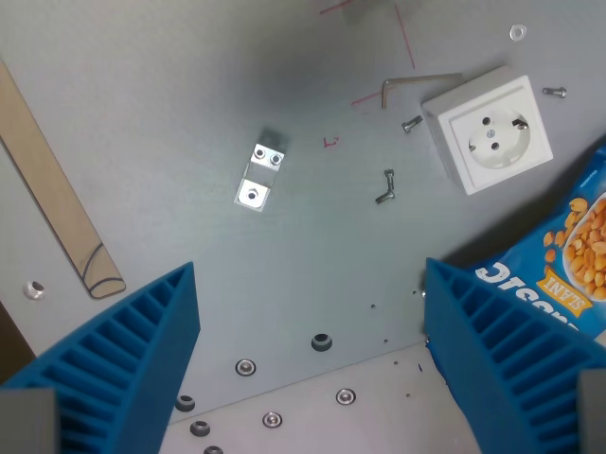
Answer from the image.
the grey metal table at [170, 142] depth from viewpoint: 38.0 cm
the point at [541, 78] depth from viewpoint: 37.0 cm
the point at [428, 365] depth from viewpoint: 45.6 cm
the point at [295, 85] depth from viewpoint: 36.8 cm
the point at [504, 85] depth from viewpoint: 34.1 cm
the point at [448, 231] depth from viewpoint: 41.1 cm
